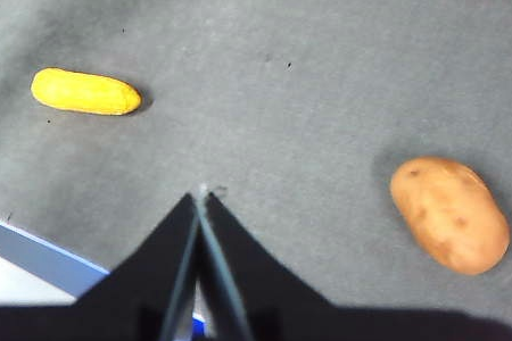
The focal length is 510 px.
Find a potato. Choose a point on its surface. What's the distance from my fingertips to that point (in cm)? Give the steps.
Where the fingertips would meet: pixel (200, 205), depth ≈ 13.4 cm
Potato: pixel (449, 213), depth ≈ 35.6 cm
Ahead = object depth - fingertip depth = 35.6 - 13.4 = 22.2 cm
Right of the fingertips ≈ 17.2 cm
Down from the fingertips ≈ 4.8 cm
Distance = sqrt(ahead^2 + right^2 + down^2) = sqrt(22.2^2 + 17.2^2 + 4.8^2) = 28.5 cm
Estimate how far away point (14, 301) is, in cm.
49.3
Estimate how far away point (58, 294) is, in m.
0.485
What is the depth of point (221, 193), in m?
0.478
